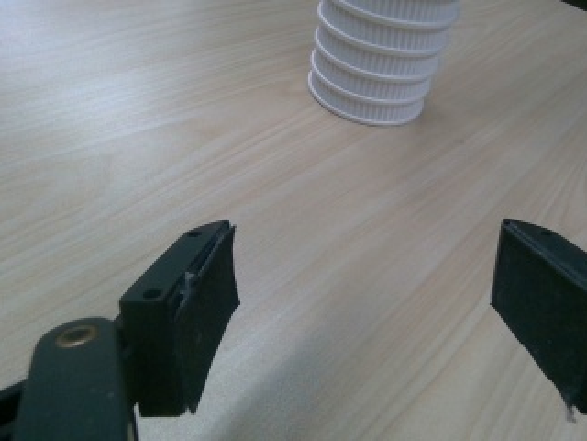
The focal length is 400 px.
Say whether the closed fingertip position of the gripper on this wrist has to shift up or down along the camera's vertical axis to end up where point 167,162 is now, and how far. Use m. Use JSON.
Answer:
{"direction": "up", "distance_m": 0.036}

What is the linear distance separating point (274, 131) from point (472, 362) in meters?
0.155

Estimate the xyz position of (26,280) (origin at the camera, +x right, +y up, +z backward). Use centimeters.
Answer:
(-9.9, -2.2, -15.6)

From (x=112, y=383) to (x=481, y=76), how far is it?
13.08 inches

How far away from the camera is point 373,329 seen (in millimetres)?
155

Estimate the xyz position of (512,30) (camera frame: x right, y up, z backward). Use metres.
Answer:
(0.219, 0.190, -0.378)

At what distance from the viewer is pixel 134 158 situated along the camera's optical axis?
0.664 ft

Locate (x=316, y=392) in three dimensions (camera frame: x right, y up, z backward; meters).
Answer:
(0.008, -0.060, -0.138)

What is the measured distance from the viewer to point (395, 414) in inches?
5.32

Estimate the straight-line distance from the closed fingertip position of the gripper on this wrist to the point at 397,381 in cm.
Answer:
6.2

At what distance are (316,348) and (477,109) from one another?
0.703 feet

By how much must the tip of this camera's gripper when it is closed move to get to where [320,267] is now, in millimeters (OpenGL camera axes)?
(-7, -13, -59)

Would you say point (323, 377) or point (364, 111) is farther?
point (364, 111)

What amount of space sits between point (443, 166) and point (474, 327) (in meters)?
0.102

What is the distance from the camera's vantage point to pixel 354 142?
0.231 m

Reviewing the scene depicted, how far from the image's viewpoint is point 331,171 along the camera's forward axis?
212mm

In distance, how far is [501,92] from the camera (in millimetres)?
291

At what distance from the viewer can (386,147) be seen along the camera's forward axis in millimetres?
231

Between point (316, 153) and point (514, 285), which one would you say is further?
point (316, 153)

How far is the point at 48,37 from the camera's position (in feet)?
0.864

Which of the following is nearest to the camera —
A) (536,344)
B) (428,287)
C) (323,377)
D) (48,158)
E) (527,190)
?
(536,344)

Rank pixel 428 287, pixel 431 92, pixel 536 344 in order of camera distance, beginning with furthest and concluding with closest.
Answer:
pixel 431 92
pixel 428 287
pixel 536 344

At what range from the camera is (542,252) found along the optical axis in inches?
3.04

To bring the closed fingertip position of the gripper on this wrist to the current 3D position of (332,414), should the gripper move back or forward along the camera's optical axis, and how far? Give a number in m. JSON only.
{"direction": "forward", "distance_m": 0.022}

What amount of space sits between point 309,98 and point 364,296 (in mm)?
143

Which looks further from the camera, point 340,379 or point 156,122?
point 156,122

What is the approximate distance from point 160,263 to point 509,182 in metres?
0.210
